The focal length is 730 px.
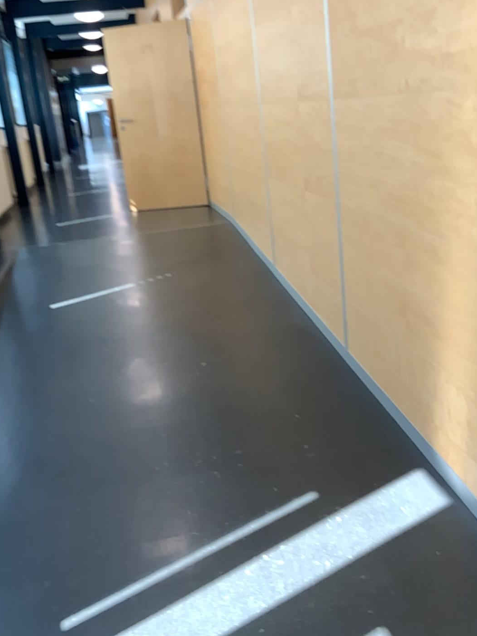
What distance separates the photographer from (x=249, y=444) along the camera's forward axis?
316 centimetres

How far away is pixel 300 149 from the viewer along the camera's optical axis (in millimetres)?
4121

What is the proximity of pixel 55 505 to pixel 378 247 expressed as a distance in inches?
67.1

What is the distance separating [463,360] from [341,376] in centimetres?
127

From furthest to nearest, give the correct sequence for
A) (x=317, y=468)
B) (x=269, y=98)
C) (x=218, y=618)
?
(x=269, y=98), (x=317, y=468), (x=218, y=618)

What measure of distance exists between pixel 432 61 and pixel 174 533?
1858 millimetres

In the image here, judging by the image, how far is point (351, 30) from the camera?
3086 millimetres

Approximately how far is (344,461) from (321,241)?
1.39 metres

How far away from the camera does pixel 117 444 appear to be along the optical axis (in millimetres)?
3262

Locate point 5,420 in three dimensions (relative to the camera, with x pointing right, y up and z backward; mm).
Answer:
(-1141, -504, -3554)

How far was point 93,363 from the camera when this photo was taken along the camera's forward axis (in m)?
4.12

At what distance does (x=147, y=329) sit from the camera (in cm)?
457

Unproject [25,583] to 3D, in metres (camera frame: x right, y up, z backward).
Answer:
(-0.72, -0.90, -2.45)

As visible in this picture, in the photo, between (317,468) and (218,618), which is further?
(317,468)

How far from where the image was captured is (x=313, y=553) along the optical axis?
248cm

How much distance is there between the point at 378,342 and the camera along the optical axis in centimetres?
331

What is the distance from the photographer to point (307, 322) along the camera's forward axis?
4.47 meters

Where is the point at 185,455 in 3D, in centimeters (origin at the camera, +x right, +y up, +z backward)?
(-23, -59, -313)

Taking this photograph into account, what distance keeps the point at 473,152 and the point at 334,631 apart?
149 cm

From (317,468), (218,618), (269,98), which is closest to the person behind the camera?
(218,618)

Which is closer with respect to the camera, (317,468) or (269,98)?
(317,468)

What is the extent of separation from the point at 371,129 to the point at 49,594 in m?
2.16
